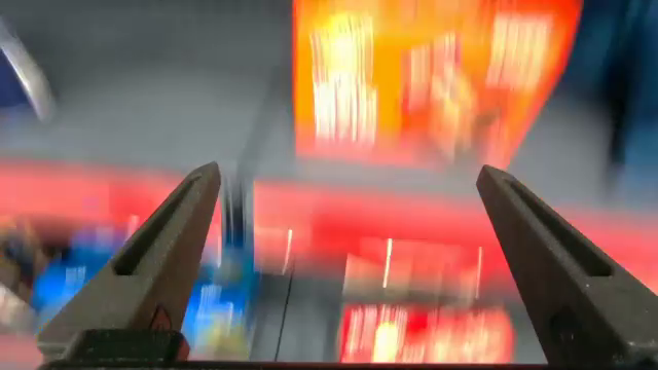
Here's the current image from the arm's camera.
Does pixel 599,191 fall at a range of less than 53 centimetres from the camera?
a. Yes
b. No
a
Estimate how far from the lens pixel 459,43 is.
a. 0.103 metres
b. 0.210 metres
b
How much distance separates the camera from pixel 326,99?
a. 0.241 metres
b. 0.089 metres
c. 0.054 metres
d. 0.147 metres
a
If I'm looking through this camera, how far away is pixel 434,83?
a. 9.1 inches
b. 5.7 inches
a
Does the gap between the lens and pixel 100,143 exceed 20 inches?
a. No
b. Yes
a
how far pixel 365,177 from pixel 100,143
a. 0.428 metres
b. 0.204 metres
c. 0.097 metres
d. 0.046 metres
b
